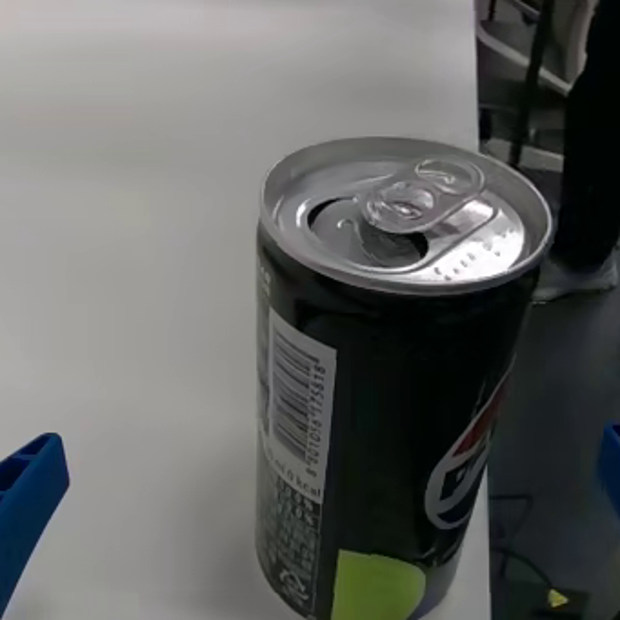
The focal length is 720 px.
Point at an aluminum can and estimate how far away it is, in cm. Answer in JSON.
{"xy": [402, 379], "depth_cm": 11.9}
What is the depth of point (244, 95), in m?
0.43
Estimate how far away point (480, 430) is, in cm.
13.8
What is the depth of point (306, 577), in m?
0.16
